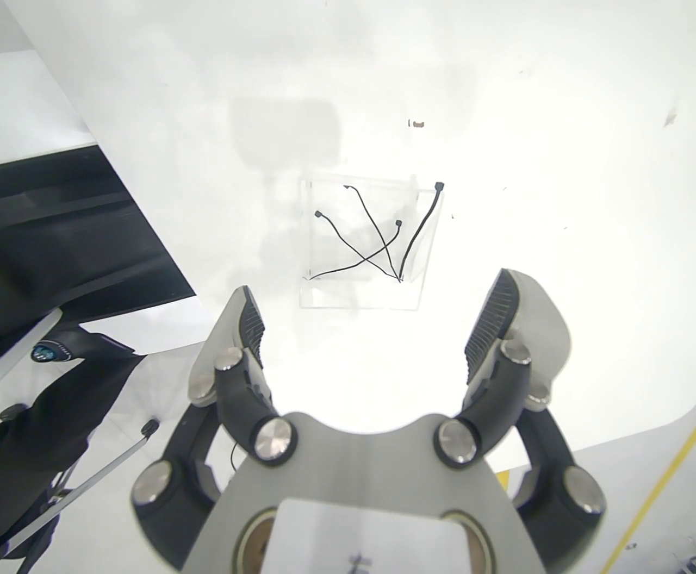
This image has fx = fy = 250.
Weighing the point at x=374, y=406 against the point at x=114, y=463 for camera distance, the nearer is the point at x=374, y=406.
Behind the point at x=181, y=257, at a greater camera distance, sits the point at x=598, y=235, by 0.037 m.
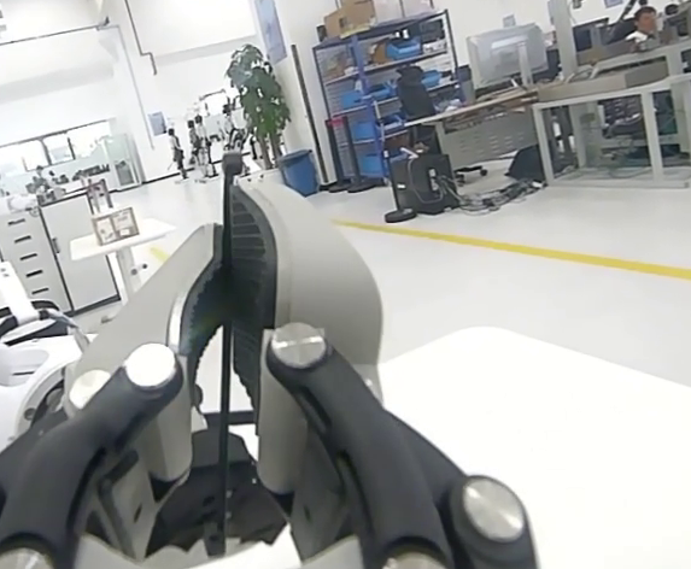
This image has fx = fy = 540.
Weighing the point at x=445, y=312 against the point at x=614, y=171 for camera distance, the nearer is the point at x=445, y=312.
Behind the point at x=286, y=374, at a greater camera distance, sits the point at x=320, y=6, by 4.279 m.
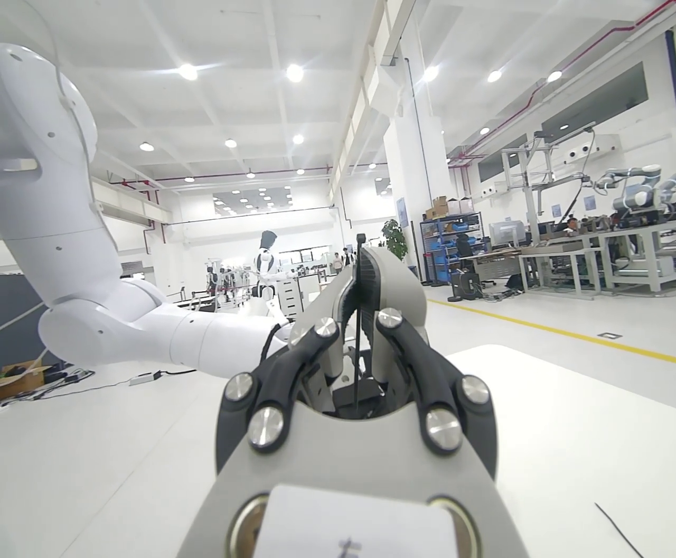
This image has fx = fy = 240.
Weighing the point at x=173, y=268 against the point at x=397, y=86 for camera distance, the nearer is the point at x=397, y=86.
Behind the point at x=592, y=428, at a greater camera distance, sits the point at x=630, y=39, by 3.856 m.
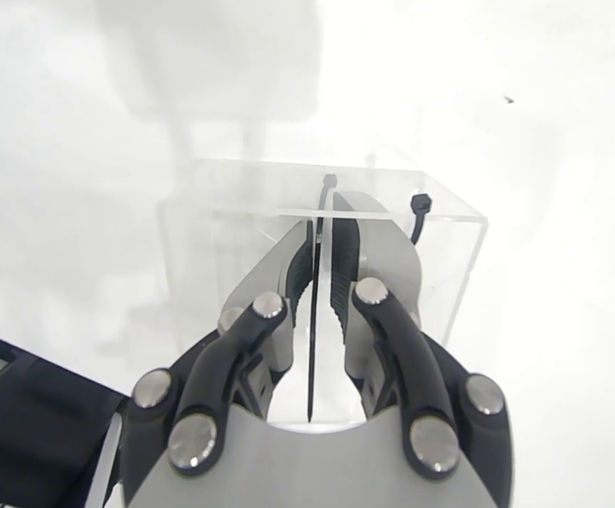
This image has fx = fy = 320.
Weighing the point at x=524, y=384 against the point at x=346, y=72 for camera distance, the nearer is the point at x=346, y=72.
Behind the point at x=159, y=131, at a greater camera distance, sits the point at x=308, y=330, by 0.052 m.
